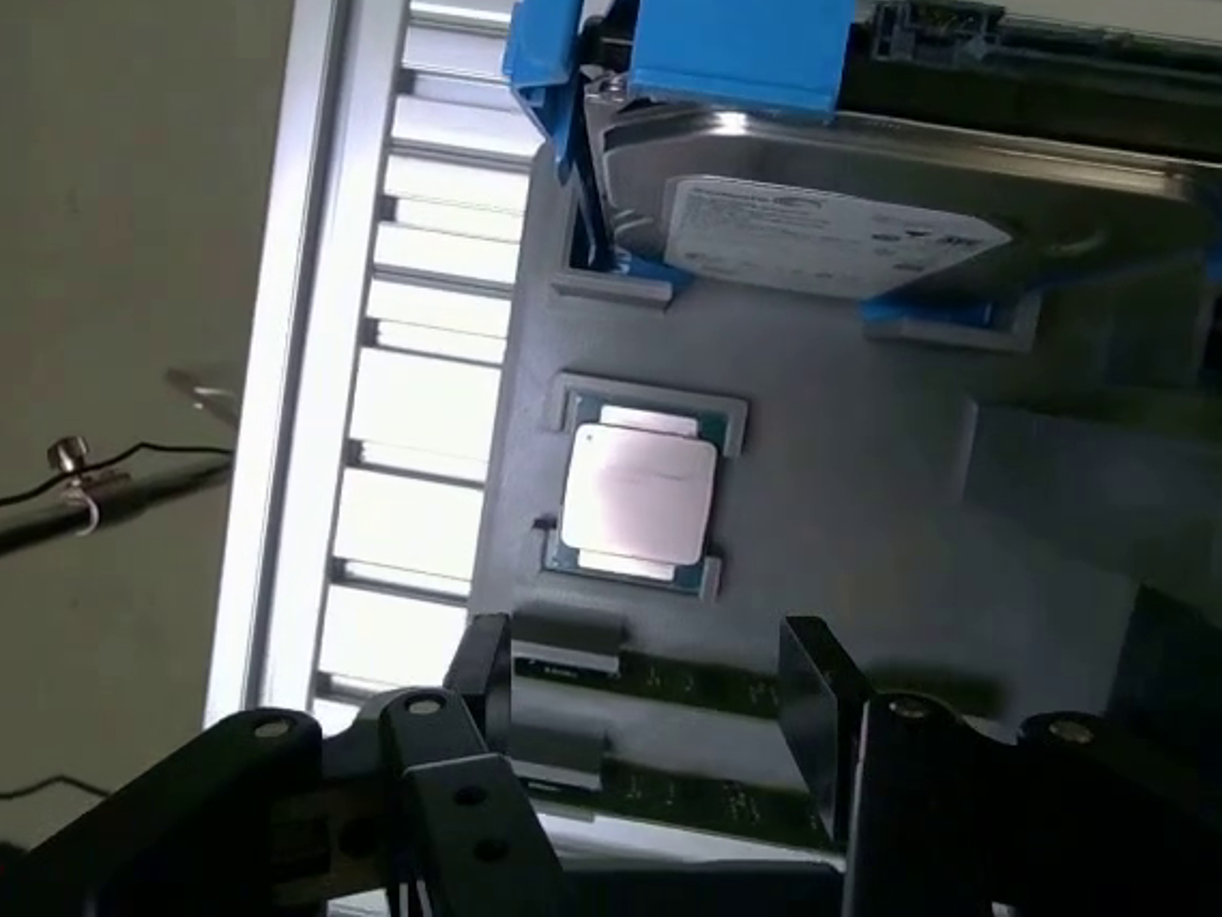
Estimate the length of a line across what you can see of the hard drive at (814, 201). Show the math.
Actual size ~ 9.7 cm
Endpoints: (598, 177), (1206, 246)
Size in pixels = sqrt((1206 - 598)**2 + (246 - 177)**2) = 612 px
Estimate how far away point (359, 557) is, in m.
0.277
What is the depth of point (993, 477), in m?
0.233
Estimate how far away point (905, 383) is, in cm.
25.2
